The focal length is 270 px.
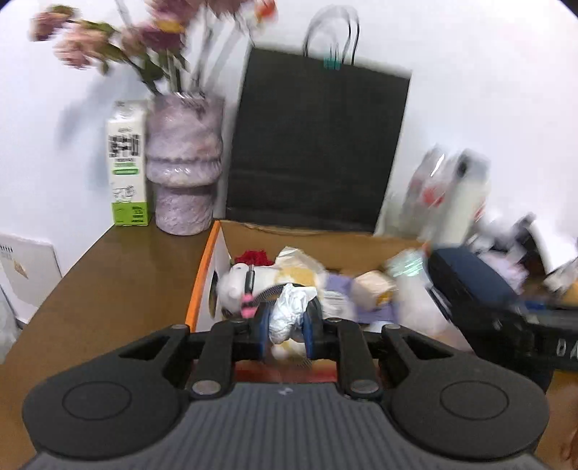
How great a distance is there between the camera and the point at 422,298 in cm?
30.9

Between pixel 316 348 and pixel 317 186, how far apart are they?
34.0 centimetres

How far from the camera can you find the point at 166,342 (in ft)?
0.278

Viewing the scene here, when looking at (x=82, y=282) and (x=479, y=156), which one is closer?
(x=82, y=282)

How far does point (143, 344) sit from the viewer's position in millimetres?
78

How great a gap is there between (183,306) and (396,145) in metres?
0.374

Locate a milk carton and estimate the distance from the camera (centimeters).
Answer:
(128,163), 38.8 centimeters

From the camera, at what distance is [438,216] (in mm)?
439

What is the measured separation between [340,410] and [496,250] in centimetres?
71.7

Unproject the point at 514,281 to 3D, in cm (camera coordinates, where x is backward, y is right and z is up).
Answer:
(-36.9, 42.8, -7.4)

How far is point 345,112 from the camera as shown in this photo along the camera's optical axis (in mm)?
357

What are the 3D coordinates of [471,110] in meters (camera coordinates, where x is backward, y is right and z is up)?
(-0.425, 0.396, 0.281)

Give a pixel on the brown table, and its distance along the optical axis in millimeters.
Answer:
(108,282), 310 millimeters

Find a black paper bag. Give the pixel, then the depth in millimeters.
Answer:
(314,145), 381 millimeters

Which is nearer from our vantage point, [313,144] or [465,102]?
[313,144]

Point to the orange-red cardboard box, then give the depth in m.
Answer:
(202,286), 0.244 m

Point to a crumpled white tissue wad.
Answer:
(289, 313)

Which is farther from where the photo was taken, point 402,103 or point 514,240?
point 514,240

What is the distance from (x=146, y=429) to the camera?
40mm

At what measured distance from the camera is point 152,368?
2.43 inches

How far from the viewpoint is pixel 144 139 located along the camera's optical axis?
1.241ft

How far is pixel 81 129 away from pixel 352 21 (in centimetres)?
60.0
